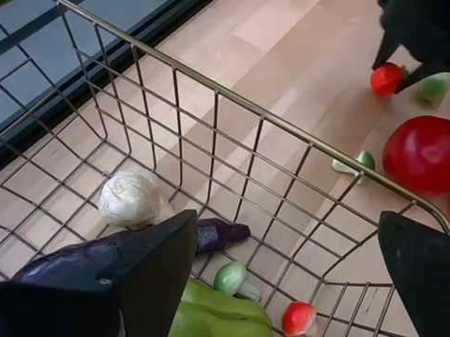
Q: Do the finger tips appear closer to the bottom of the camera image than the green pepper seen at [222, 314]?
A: No.
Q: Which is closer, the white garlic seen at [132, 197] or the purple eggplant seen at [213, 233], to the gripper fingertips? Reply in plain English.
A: The answer is the purple eggplant.
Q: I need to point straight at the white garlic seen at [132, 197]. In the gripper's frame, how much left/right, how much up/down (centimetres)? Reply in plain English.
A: Move the gripper 10.4cm left and 3.7cm down.
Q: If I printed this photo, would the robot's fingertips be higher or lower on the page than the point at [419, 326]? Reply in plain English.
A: In the photo, the robot's fingertips appear higher than the point at [419, 326].
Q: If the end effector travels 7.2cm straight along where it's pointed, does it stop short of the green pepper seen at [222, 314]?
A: no
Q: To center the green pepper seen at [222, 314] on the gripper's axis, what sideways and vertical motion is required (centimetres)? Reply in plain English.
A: Translate 3.5cm left and 9.2cm down.
